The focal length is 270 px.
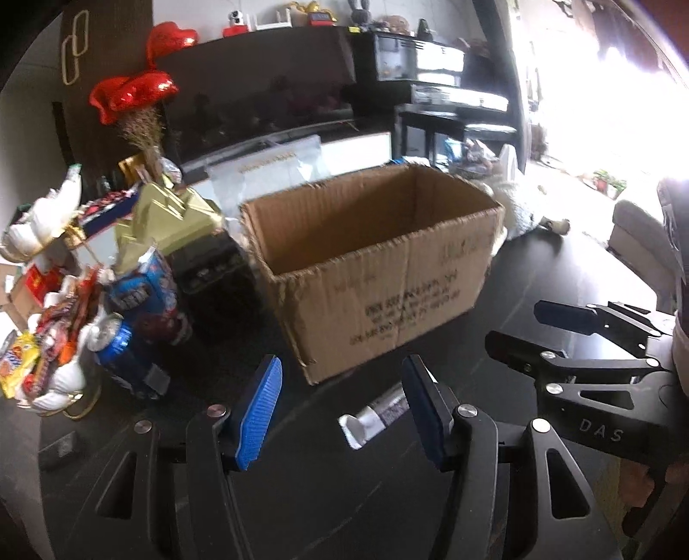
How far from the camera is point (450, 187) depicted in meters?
0.281

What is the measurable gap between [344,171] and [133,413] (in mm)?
1493

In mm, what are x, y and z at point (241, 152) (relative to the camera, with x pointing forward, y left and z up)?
(1315, 586, 819)

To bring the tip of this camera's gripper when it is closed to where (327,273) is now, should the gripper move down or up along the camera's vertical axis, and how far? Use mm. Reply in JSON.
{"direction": "up", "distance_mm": 48}

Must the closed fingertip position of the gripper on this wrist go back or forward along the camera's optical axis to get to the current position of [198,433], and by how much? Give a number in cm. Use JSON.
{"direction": "back", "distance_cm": 6.7}

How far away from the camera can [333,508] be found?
173 mm

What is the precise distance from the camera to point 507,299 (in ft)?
1.072

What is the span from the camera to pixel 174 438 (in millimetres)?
64

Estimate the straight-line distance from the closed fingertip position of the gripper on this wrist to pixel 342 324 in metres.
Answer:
0.086

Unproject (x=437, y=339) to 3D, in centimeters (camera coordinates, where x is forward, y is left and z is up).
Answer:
(29.5, -11.4, -5.5)

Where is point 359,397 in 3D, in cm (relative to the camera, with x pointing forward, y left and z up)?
(25.4, -1.8, -10.6)

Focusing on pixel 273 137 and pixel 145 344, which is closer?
pixel 145 344

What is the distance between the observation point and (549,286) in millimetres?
334

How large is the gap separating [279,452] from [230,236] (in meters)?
0.290

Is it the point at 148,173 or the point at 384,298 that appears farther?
the point at 148,173

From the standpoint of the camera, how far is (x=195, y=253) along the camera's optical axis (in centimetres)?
33.4

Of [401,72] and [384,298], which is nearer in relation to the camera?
[384,298]

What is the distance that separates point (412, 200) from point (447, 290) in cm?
15.5

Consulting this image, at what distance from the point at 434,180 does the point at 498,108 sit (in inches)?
82.15

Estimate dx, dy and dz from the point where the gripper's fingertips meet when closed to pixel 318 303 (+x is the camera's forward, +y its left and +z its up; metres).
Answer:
(0.058, 0.016, 0.027)

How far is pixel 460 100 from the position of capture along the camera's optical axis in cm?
129.3

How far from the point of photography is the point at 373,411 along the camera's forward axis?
8.89 inches

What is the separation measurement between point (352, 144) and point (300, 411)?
1.450 m

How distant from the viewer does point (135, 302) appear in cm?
24.3

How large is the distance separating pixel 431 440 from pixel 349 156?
1541mm

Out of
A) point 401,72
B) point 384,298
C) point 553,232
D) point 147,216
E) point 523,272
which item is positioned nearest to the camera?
point 384,298

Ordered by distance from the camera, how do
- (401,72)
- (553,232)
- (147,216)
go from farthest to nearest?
(401,72) > (553,232) > (147,216)
